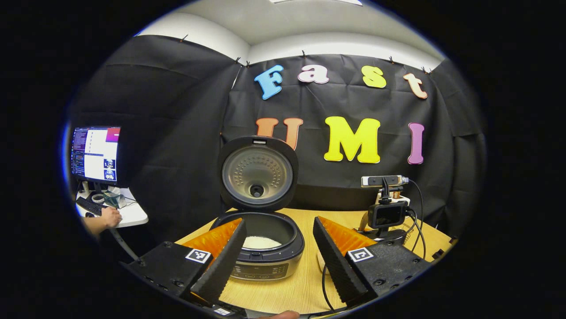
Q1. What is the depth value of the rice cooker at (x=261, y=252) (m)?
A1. Somewhere near 0.200 m.

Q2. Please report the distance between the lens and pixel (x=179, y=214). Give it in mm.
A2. Roughly 680 mm from the viewpoint.

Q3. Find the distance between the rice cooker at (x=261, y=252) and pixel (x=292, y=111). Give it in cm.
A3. Estimated: 84.7 cm.

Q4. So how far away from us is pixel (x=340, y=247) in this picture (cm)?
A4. Pixel (x=340, y=247) sits about 7.7 cm away.

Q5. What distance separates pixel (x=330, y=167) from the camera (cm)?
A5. 75.4 cm or so.

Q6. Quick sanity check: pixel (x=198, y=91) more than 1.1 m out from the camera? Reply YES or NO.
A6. NO

